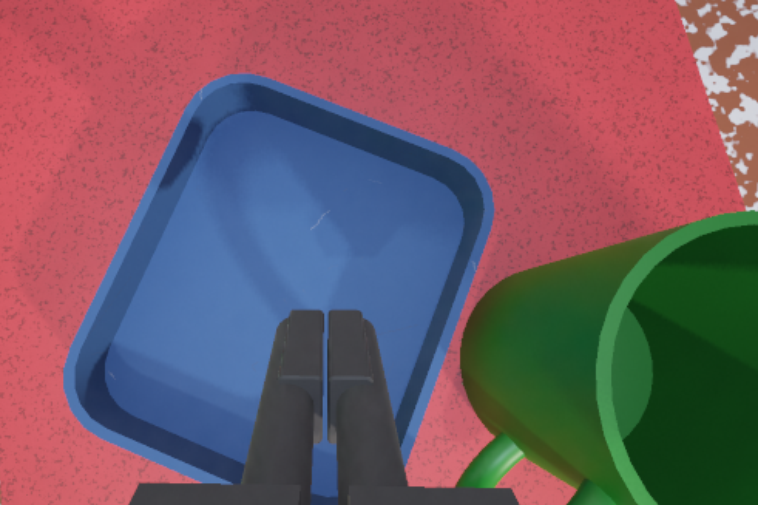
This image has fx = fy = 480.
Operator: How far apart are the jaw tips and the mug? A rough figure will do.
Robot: 130mm
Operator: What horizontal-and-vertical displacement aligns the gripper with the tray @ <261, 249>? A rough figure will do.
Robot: 25mm left, then 6mm up
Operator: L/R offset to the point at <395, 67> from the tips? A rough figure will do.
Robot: 29mm right
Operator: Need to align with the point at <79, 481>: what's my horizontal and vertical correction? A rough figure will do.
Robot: 90mm left, then 72mm down
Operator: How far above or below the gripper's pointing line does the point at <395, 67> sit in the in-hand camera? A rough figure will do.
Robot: 75mm up
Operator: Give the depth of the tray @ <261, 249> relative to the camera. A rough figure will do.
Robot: 186mm
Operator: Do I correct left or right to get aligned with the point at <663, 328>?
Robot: right
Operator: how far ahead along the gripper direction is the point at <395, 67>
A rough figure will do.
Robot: 100mm
